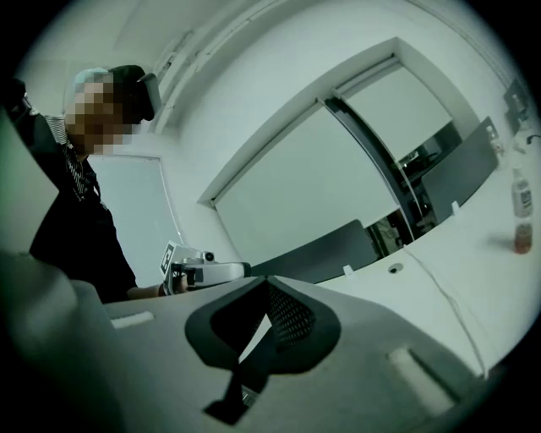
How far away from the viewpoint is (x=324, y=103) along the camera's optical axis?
66.0cm

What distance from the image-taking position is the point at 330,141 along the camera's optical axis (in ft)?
2.263

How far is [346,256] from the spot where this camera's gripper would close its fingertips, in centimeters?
63.1

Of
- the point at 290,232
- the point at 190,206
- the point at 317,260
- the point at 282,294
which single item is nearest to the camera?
the point at 282,294

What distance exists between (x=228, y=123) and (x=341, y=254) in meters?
1.184

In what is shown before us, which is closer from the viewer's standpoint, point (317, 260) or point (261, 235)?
point (317, 260)

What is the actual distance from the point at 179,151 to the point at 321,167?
1.547 metres

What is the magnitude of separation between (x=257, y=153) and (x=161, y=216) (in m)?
0.929

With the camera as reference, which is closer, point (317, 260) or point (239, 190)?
point (317, 260)

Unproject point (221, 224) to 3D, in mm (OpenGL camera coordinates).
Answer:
(-469, -111, -1246)

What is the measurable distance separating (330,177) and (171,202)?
125.9 centimetres

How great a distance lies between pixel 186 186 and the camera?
1147 mm

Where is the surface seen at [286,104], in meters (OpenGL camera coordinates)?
(0.114, 0.672, -0.644)

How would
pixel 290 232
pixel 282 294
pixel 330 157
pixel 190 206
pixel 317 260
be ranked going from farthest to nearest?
1. pixel 190 206
2. pixel 290 232
3. pixel 330 157
4. pixel 317 260
5. pixel 282 294

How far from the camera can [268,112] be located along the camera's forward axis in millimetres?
700

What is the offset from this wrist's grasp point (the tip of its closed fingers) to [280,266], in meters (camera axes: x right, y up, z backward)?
(0.081, -0.281, -0.659)

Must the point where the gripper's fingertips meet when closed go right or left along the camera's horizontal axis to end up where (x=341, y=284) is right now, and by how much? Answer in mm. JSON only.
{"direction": "right", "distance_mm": 365}

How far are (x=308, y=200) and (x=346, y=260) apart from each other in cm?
42.9

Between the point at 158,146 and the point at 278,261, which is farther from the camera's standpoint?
the point at 158,146

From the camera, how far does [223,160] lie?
92.7 centimetres

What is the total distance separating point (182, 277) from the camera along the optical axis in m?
0.165

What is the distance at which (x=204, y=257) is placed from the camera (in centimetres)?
21.7

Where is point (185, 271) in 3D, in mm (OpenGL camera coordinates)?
(-126, -89, -165)

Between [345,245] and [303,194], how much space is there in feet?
1.350

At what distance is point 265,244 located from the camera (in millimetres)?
1008

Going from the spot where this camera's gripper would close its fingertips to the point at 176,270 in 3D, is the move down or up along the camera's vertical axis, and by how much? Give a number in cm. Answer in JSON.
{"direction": "down", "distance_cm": 3.5}

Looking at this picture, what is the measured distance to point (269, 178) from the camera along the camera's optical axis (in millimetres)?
924
